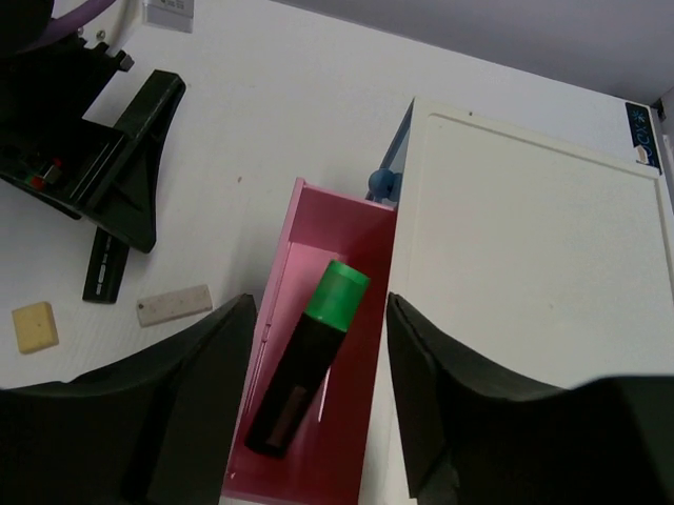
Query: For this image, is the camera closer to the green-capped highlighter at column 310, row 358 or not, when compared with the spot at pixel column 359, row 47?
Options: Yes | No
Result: Yes
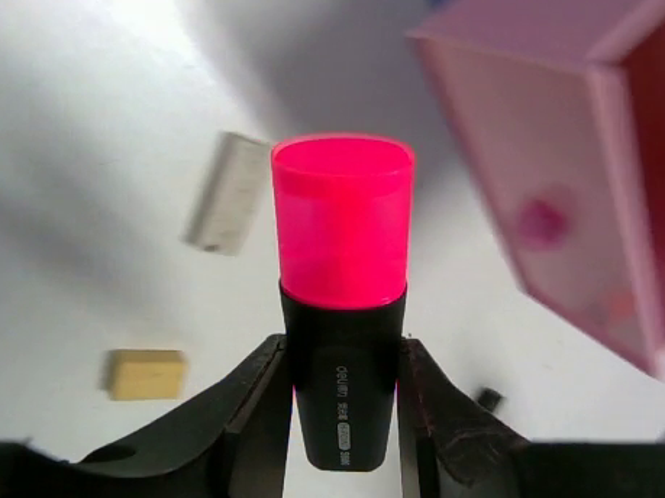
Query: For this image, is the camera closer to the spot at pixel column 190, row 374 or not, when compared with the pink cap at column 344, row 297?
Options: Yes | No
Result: No
